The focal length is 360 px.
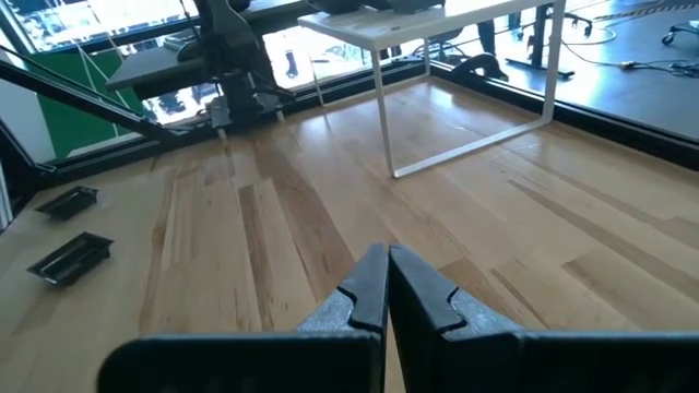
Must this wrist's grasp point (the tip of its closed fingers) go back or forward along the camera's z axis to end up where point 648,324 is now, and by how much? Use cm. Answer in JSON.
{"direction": "forward", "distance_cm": 10.8}

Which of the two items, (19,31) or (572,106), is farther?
(19,31)

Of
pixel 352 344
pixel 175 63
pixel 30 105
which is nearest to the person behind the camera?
pixel 352 344

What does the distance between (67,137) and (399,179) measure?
345.3 cm

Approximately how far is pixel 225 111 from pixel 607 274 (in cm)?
62.9

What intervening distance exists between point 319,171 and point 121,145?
41.5cm

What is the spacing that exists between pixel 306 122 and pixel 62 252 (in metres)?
0.382

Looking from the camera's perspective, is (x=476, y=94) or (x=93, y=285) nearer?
(x=93, y=285)

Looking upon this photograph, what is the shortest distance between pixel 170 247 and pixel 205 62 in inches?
13.97

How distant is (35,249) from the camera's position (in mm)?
424

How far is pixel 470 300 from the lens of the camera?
0.070 metres

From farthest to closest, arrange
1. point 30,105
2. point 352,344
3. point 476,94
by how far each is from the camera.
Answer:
point 30,105 > point 476,94 > point 352,344

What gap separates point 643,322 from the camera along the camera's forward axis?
0.219 metres

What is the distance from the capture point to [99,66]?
2.675 meters

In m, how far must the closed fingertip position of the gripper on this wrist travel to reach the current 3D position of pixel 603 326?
0.193

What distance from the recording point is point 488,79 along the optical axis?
0.579 metres

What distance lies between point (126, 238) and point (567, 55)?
384.5 cm

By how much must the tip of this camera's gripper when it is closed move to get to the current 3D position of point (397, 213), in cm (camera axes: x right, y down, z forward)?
(3.0, -0.3, 24.7)

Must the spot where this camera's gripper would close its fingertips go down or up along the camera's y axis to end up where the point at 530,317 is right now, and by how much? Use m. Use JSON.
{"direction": "down", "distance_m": 0.061}

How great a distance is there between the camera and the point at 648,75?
253.9 centimetres

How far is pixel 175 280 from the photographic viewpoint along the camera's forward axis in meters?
0.333

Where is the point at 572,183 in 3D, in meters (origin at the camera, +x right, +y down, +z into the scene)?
(0.212, -0.014, 0.345)

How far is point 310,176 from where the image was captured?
1.493 ft

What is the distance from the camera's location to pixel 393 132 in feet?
1.699

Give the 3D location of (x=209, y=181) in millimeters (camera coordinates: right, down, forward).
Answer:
(-205, -22, 493)

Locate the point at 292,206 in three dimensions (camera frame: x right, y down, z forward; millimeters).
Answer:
(-72, 10, 401)

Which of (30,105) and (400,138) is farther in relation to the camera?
(30,105)
